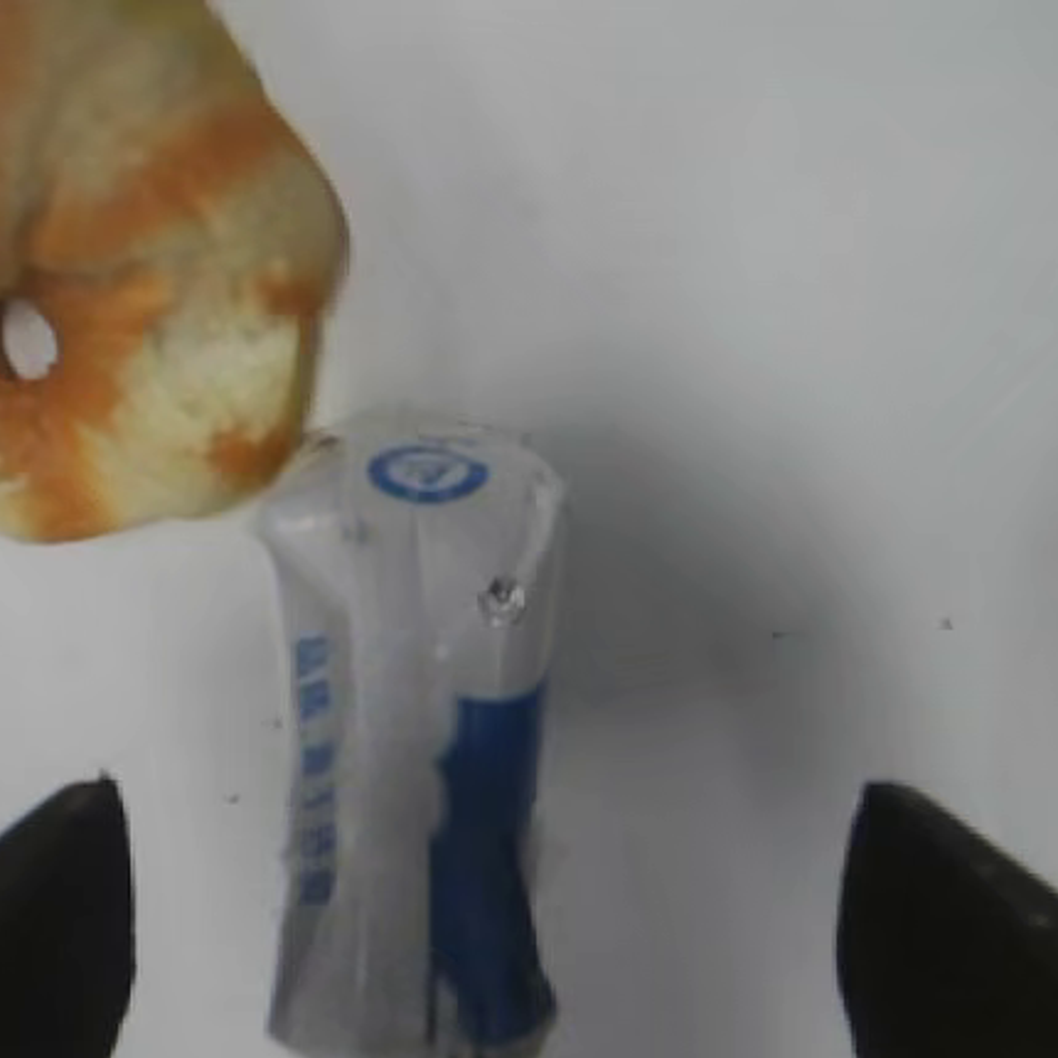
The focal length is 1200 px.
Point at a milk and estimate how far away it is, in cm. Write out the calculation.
Position in the image: (421, 788)
Edges: (291, 787), (537, 787)
Span in the image = 537 - 291 = 246 px
True span ≈ 2.8 cm
Depth = focal length * true span / span in the image = 1200 * 2.8 / 246 = 13.7 cm
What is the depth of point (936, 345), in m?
0.228
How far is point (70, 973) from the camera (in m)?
0.104
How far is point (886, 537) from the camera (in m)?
0.234
